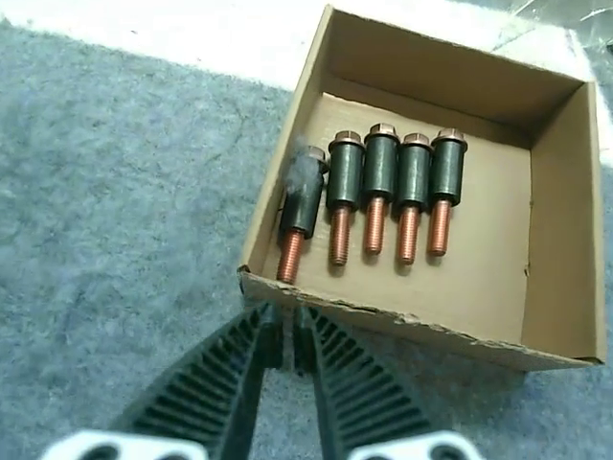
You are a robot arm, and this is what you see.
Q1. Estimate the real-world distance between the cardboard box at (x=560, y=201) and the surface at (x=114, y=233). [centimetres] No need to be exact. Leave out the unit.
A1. 23

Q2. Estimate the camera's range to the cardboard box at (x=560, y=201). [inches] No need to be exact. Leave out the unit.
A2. 9

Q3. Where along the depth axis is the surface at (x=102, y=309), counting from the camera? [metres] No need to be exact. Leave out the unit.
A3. 0.20

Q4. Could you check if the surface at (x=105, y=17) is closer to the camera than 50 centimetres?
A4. Yep.

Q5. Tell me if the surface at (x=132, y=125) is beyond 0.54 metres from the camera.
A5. Nope.

